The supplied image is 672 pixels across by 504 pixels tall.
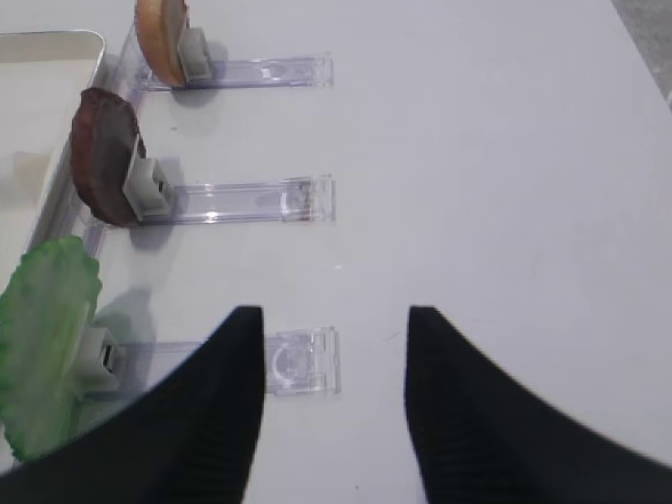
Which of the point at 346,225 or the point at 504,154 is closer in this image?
the point at 346,225

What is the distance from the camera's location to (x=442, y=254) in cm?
37.8

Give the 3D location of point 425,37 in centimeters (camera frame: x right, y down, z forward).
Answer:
(8.4, -20.1, 51.4)

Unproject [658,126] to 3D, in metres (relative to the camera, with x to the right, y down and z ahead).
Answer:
(0.253, -0.099, 0.437)

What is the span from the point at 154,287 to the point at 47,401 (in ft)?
0.344

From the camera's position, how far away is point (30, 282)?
0.271 m

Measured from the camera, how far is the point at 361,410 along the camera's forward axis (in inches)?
12.64

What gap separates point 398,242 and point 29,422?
23.7 centimetres

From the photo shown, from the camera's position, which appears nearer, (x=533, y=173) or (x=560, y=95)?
(x=533, y=173)

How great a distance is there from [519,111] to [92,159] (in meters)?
0.324

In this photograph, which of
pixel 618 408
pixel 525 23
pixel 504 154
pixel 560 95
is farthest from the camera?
pixel 525 23

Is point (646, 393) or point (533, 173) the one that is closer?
point (646, 393)

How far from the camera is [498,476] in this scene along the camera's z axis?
0.064m

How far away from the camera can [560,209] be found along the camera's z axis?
39.5 cm

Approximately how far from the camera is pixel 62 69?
51.0cm

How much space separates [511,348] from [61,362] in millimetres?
251

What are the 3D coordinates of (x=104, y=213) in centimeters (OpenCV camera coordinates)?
(-14.4, -2.4, 34.9)

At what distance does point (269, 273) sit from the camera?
37.5 centimetres

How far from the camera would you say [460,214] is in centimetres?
39.6

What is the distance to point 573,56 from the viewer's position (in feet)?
1.605

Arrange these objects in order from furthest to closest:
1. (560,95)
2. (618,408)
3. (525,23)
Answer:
(525,23) → (560,95) → (618,408)

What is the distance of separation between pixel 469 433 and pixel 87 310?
0.276 m

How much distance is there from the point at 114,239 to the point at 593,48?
43.5 cm
